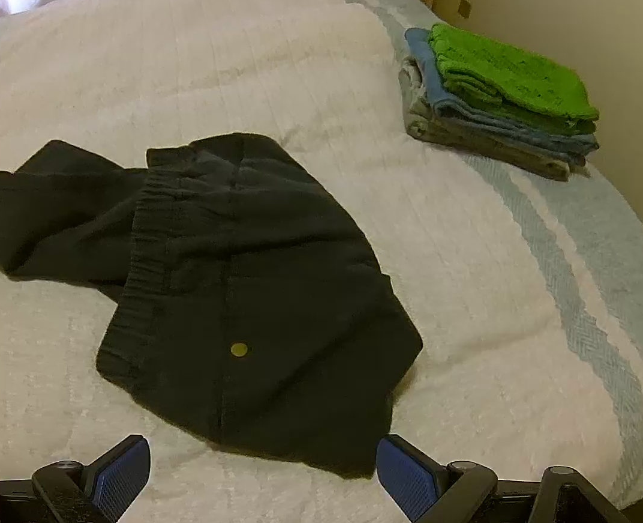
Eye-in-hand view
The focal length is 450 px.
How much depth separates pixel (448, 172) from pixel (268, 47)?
0.164 m, approximately.
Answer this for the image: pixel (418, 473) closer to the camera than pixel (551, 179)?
Yes
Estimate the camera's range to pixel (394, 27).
Around 0.841 m.
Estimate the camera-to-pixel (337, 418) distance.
0.348 m or so.
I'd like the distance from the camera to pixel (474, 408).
Somewhere near 0.386 m.
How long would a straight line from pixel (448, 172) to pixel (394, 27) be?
I get 0.430 m.
